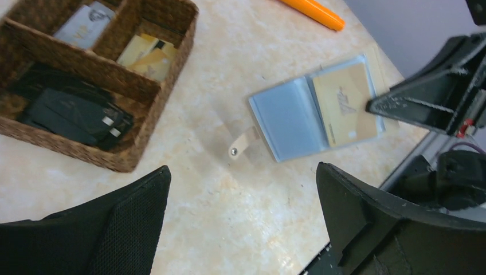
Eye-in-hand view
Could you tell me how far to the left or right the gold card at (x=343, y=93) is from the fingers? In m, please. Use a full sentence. Measured sideways from the fingers, the position of the gold card at (x=343, y=93) is 0.104 meters to the right.
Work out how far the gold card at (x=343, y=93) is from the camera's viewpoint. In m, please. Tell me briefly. The gold card at (x=343, y=93) sits 0.267 meters from the camera.
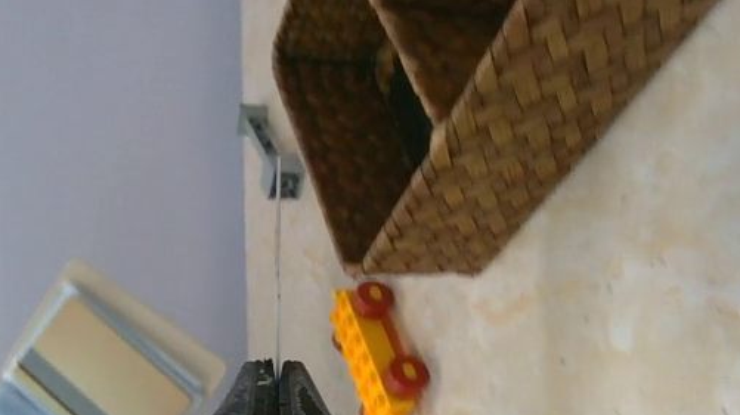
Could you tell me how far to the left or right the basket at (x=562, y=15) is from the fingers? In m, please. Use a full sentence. Measured sideways from the fingers, the position of the basket is 0.094 meters to the right.
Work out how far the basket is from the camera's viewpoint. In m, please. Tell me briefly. The basket sits 0.213 meters from the camera.
